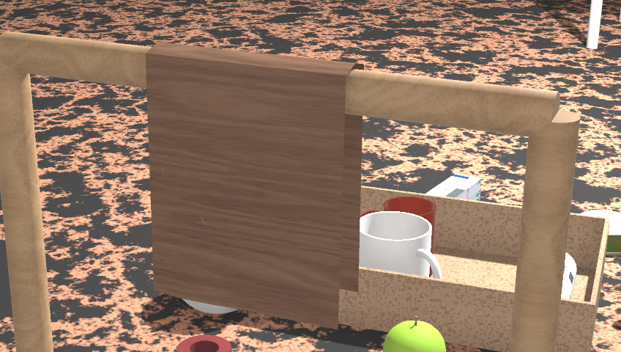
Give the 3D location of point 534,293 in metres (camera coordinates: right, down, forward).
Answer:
(0.130, 0.068, 0.593)

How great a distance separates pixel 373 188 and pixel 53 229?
0.458 m

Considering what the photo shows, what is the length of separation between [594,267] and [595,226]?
0.058 metres

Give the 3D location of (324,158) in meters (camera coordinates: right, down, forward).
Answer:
(0.009, -0.010, 0.614)

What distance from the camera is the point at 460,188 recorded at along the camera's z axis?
152.0cm

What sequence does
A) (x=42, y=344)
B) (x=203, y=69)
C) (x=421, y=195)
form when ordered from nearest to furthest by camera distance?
1. (x=203, y=69)
2. (x=42, y=344)
3. (x=421, y=195)

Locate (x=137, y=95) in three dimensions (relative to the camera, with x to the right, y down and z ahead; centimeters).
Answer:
(-36.0, -16.7, 211.5)

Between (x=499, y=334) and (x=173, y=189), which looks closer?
(x=173, y=189)

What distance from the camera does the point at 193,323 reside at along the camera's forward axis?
1.193 metres

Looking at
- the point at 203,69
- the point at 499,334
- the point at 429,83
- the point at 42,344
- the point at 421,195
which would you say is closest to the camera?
the point at 429,83

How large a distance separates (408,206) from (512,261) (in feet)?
0.531

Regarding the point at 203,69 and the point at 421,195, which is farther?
the point at 421,195

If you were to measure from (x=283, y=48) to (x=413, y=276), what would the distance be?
1466mm

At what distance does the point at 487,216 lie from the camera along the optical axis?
136.6cm

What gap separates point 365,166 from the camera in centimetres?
172.0

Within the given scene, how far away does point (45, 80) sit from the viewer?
2.222m

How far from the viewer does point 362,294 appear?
117.4cm

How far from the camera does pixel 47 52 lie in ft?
2.206

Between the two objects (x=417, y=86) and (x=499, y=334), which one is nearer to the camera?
(x=417, y=86)

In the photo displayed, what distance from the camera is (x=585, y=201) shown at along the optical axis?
5.178ft

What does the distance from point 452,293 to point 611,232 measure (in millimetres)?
352

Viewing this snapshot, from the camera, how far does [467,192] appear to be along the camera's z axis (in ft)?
5.006

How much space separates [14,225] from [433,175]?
1.037 meters
